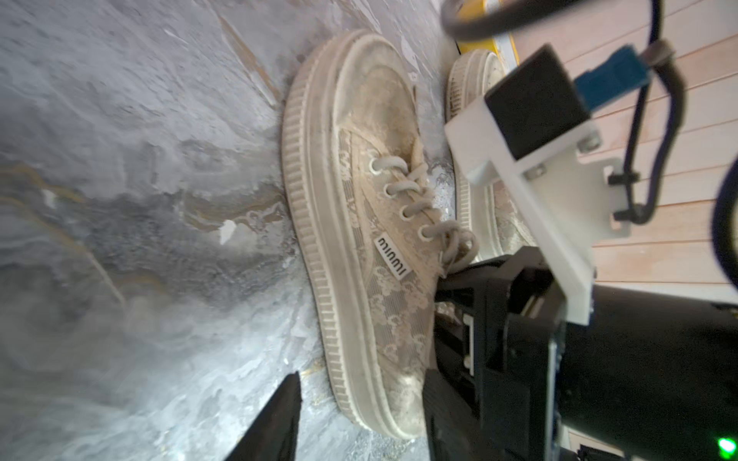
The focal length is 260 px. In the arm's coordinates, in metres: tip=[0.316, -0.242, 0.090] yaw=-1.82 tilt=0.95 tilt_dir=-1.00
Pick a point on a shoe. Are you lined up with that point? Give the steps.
Shoe: pixel (359, 223)
Where the gripper would land if lowered straight down: (273, 346)
Offset right in the picture: about 0.023 m
Offset up in the picture: about 0.064 m
Picture right, in the arm's axes = (cos(yaw), sin(yaw)) = (cos(-1.82), sin(-1.82)) = (-0.247, -0.969)
Picture up, in the arm's axes = (-sin(yaw), cos(yaw)) = (0.969, -0.247)
Move = offset right * picture right + offset up * picture up = 0.023 * (-0.247, -0.969) + 0.064 * (0.969, -0.247) = (0.056, -0.038) m
Goal = tip + move = (0.316, -0.242) + (0.056, -0.038) = (0.372, -0.280) m
Distance to move = sqrt(0.056^2 + (-0.038)^2) = 0.068 m
Lined up (within 0.02 m)? 0.068 >= 0.02, so no
